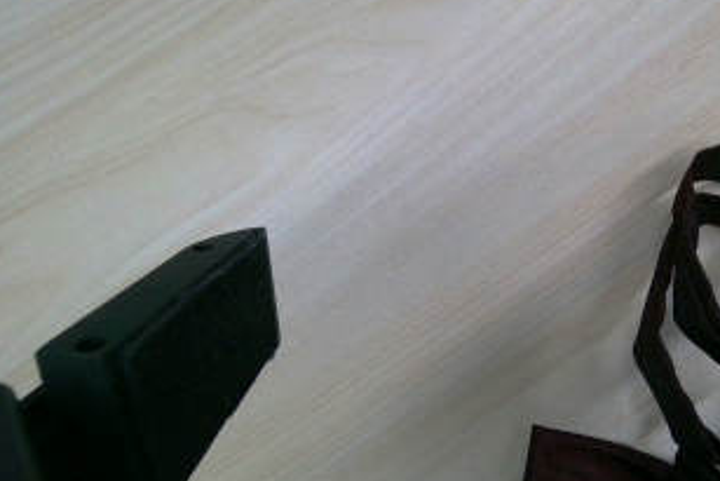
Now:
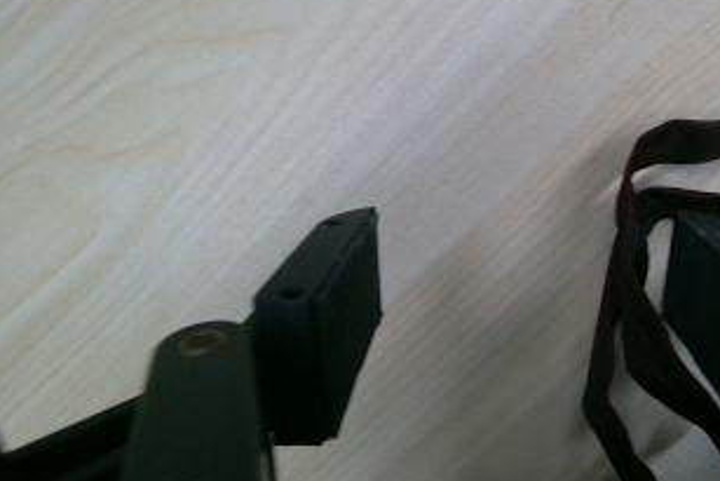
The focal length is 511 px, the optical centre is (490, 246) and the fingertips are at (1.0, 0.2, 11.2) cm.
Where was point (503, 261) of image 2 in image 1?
[575, 240]
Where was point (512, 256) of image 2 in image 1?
[583, 237]
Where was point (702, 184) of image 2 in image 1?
out of view
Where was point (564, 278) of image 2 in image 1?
[623, 258]
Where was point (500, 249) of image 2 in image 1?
[575, 230]
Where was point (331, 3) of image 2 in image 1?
[468, 29]
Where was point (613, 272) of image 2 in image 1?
[666, 253]
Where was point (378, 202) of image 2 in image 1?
[483, 181]
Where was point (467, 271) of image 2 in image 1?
[547, 243]
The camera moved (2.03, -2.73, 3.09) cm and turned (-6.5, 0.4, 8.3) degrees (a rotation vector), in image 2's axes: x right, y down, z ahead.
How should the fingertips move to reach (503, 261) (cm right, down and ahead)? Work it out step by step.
Same point in image 1: (575, 240)
Lens distortion: small
Without the rotation = (575, 240) rotated by (6.5, -0.4, -8.3) degrees = (566, 170)
Shift in y = 170 − 261 = -91 px
Pixels from centre = 170 − 246 = -76 px
Depth = (focal length × move down − pixels from centre × move ahead) ÷ shift = (511 × (-2.73) − (-76) × 3.09) ÷ (-91) = (-1395.03 − (-234.84)) ÷ (-91) = -1160.19 ÷ (-91) = 12.7 cm
Right of the camera = (x − centre x) × depth ÷ focal length = (503 − 490) × 12.7 ÷ 511 = 0.3 cm
Down from the camera = (y − centre y) × depth ÷ focal length = (261 − 246) × 12.7 ÷ 511 = 0.4 cm
From the fingertips = (right, down, depth) − fingertips = (0.3, 0.4, 12.7) − (1.0, 0.2, 11.2) = (-0.7, 0.2, 1.5) cm
Is that point where the fingertips would close? maybe
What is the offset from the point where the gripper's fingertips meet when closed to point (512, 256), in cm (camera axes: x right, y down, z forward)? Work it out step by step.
Same point in image 1: (583, 237)
Lens distortion: small
Without the rotation = (583, 237) rotated by (6.5, -0.4, -8.3) degrees = (574, 166)
Shift in y = 166 − 256 = -90 px
Pixels from centre = 166 − 246 = -80 px
Depth = (focal length × move down − pixels from centre × move ahead) ÷ shift = (511 × (-2.73) − (-80) × 3.09) ÷ (-90) = (-1395.03 − (-247.2)) ÷ (-90) = -1147.83 ÷ (-90) = 12.8 cm
Right of the camera = (x − centre x) × depth ÷ focal length = (512 − 490) × 12.8 ÷ 511 = 0.6 cm
Down from the camera = (y − centre y) × depth ÷ focal length = (256 − 246) × 12.8 ÷ 511 = 0.3 cm
From the fingertips = (right, down, depth) − fingertips = (0.6, 0.3, 12.8) − (1.0, 0.2, 11.2) = (-0.4, 0.1, 1.6) cm
Is that point where the fingertips would close? no
